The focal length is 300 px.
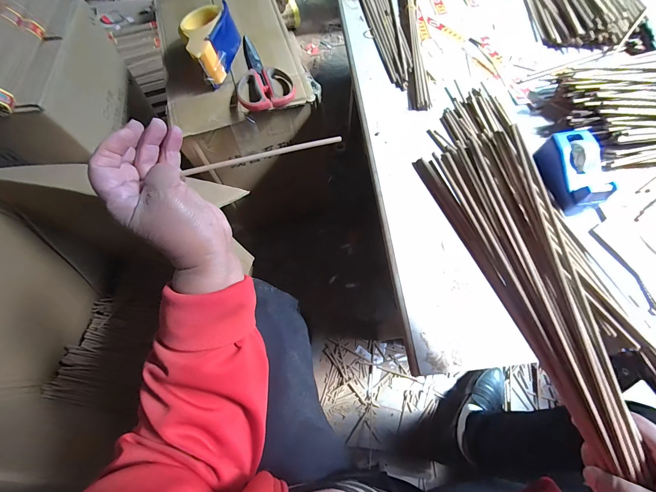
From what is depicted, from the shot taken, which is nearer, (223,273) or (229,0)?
(223,273)

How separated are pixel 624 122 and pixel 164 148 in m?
0.569

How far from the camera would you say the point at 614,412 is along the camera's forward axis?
0.750 feet

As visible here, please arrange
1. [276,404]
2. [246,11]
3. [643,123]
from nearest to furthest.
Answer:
1. [276,404]
2. [643,123]
3. [246,11]

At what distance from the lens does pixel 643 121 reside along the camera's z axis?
41.3 centimetres

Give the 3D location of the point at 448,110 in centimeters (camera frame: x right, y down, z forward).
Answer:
(18.5, -20.8, 46.1)

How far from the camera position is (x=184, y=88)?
0.553m

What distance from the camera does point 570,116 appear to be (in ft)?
1.384

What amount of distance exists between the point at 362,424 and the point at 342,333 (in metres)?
0.207

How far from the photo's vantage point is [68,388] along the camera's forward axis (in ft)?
2.005

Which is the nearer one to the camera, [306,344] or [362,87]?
[306,344]

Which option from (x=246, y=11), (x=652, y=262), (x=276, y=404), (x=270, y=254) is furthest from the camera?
(x=270, y=254)

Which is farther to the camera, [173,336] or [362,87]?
[362,87]

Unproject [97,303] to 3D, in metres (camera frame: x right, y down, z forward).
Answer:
(-0.561, 0.140, 0.730)

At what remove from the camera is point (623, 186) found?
16.21 inches

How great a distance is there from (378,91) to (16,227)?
682 mm

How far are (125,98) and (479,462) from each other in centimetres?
107.2

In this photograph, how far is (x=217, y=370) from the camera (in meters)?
0.241

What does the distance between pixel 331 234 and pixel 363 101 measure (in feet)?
1.456

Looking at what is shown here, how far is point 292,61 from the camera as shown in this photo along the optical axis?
22.21 inches

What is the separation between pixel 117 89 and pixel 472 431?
1.041 m

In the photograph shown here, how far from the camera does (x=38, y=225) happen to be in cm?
57.0

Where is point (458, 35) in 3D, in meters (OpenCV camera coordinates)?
(0.231, -0.371, 0.530)
